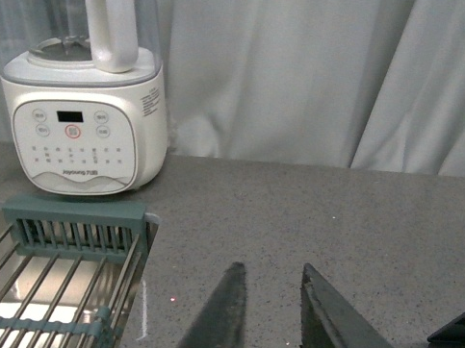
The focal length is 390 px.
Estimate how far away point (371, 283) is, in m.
0.455
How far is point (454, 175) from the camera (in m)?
0.697
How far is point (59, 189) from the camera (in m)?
0.525
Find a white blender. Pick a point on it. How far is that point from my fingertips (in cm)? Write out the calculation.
Where the fingertips would meet: pixel (270, 274), depth ~ 10.2 cm
White blender: pixel (83, 76), depth ~ 46.9 cm
Forward = object depth - fingertip depth = 46.9 - 10.2 = 36.7 cm
Right of the fingertips ~ -19.3 cm
Down from the fingertips ~ -17.6 cm
Distance = sqrt(forward**2 + right**2 + down**2) = sqrt(36.7**2 + (-19.3)**2 + (-17.6)**2) = 45.0 cm
